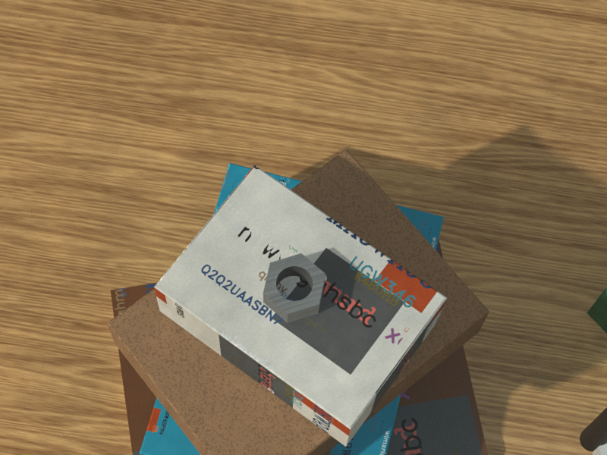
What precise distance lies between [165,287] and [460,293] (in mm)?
147

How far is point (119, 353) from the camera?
0.739 meters

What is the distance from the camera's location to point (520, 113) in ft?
2.658

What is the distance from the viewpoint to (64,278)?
2.511ft

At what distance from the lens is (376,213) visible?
0.672m

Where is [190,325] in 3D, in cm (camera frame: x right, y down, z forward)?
(-5.3, 4.6, 63.2)

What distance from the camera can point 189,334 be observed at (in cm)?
64.7

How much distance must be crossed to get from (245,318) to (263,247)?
1.40 inches

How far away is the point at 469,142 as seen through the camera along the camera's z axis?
2.633 ft

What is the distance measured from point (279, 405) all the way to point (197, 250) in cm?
8.4

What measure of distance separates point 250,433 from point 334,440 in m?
0.045

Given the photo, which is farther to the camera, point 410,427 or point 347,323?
point 410,427

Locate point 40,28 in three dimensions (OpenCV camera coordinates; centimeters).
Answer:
(-16.1, -12.2, 82.3)

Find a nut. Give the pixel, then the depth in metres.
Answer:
(294, 269), 0.610 metres

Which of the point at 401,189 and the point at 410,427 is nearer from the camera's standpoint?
the point at 410,427

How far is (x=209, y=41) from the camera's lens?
0.822 metres

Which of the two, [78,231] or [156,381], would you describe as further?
[78,231]

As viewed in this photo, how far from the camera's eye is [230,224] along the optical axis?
0.627m
